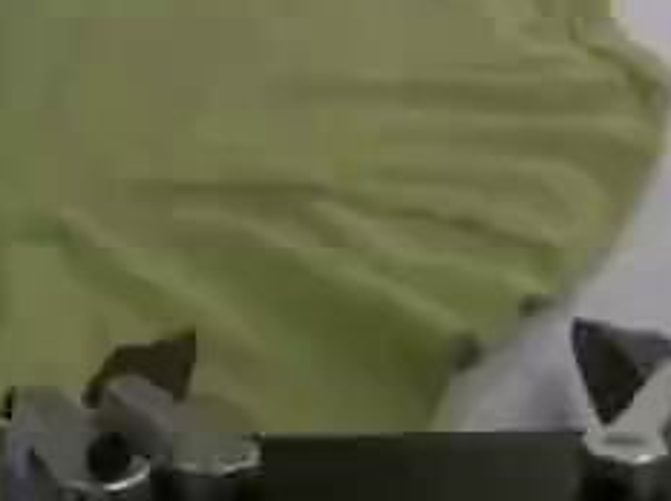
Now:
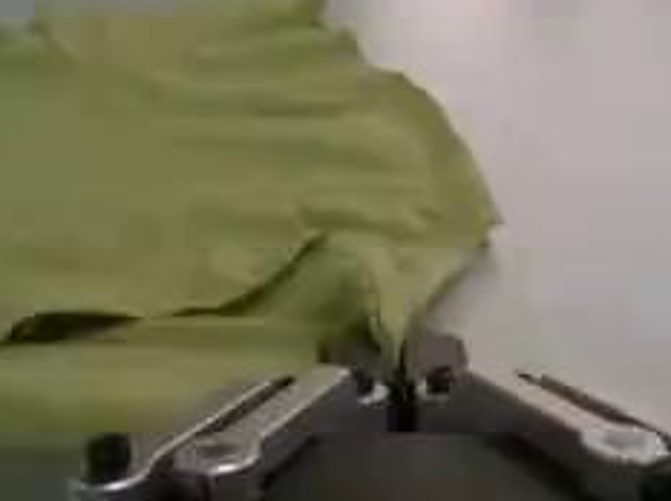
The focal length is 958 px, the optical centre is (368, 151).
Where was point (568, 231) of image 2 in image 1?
out of view
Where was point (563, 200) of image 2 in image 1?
out of view
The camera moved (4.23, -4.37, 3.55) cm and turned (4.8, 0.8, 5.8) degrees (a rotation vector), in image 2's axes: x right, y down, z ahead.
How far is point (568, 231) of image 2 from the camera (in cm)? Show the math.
Same point in image 1: out of view, so can't triangulate
Depth ≈ 34.0 cm
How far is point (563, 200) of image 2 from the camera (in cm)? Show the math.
Same point in image 1: out of view, so can't triangulate
Depth ≈ 35.7 cm
